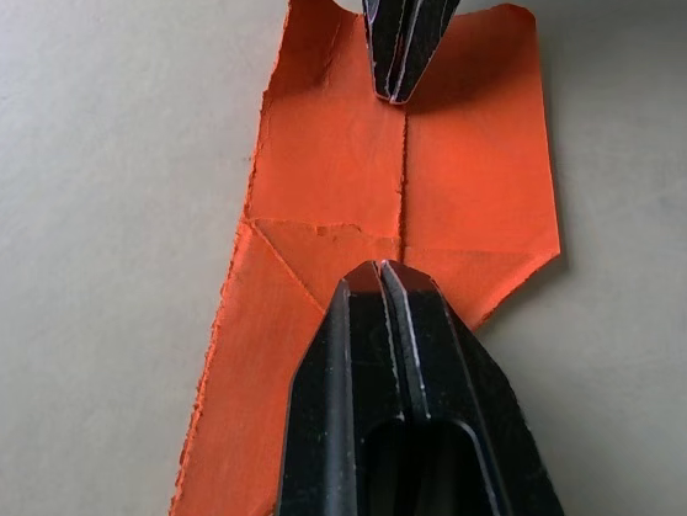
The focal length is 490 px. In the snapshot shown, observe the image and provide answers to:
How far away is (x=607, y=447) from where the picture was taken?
0.089m

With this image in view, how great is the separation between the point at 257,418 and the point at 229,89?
8.7 centimetres

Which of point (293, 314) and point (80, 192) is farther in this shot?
point (80, 192)

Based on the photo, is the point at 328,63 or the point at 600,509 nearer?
the point at 600,509

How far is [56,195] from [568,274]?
12.3 cm

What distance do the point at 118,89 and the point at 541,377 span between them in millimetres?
131

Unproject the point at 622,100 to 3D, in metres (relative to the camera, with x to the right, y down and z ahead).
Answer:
(0.073, -0.041, 0.124)

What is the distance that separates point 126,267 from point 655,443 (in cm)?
11.4

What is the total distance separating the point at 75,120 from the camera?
0.429ft

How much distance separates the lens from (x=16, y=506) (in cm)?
9.0

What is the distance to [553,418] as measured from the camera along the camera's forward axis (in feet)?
0.301

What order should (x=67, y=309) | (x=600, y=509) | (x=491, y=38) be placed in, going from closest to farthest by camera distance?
(x=600, y=509) < (x=67, y=309) < (x=491, y=38)

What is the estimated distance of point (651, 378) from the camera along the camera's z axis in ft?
0.308

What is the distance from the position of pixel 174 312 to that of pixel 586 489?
3.42 inches

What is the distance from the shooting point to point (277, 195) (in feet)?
0.374

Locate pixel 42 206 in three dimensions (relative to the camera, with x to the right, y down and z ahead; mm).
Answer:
(-75, -13, 119)

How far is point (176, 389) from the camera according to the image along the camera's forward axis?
9.6 cm

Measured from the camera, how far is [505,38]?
13.2 centimetres

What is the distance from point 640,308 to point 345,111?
3.26 inches

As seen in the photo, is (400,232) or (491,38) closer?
(400,232)

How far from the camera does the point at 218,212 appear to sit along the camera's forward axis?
0.373 ft

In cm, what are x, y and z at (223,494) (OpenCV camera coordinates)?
(-2.1, 4.1, 8.5)

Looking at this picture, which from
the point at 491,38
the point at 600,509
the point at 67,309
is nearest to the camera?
the point at 600,509
